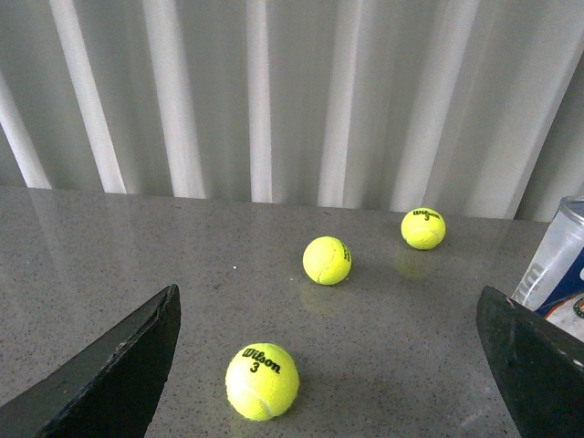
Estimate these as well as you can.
### How far past the fingertips, in the pointing direction, is the can?
1. 28.9 cm
2. 17.9 cm
3. 46.5 cm
2.

### What distance along the pointing axis separates the jaws from the ball?
1. 6.7 cm
2. 3.6 cm
3. 12.7 cm
3.

### For pointing straight at the ball, is the needed shift up or down in the camera frame?
1. up
2. down
2.

### Which way is the ball, left or right of the gripper jaws?
1. right
2. left
2.

### left or right of the jaws: the can
1. right
2. left
1.

